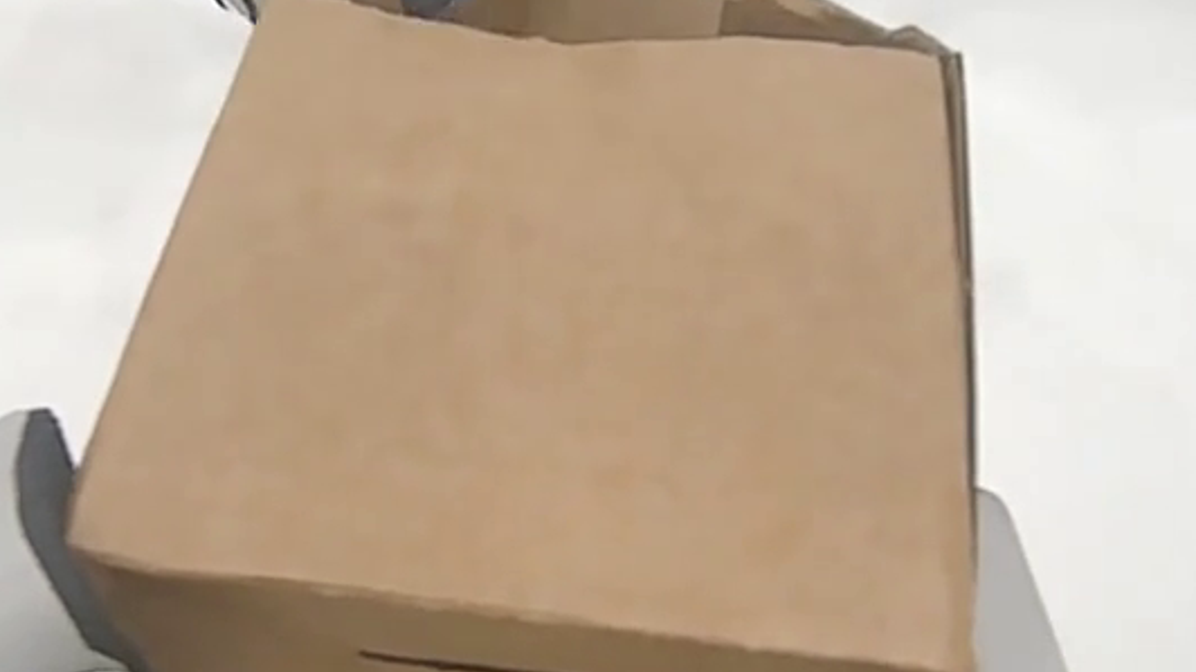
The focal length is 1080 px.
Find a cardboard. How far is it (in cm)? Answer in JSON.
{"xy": [533, 470], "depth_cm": 9.4}
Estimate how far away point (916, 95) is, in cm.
11.6
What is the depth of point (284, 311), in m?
0.102
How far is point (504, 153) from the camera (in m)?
0.113
